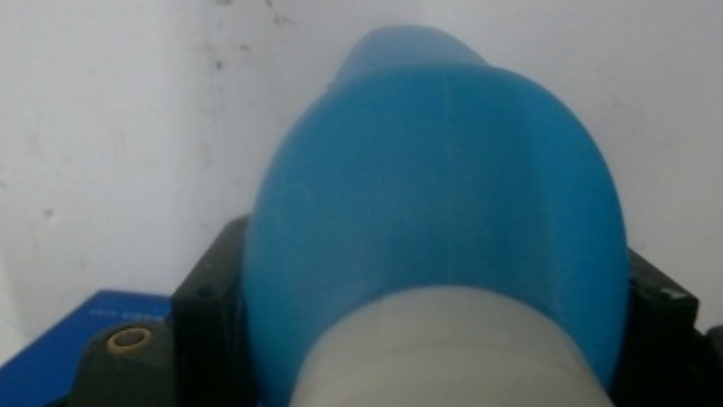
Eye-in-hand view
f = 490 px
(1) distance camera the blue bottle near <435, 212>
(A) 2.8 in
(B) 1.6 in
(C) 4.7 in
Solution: (A) 2.8 in
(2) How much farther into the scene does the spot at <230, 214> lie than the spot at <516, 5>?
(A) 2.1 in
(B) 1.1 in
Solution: (A) 2.1 in
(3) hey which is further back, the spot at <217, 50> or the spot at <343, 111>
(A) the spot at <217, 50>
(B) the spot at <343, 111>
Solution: (A) the spot at <217, 50>
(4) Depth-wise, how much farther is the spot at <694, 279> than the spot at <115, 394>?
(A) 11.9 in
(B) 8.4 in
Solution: (B) 8.4 in
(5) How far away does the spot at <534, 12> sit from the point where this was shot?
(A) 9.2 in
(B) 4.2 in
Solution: (A) 9.2 in
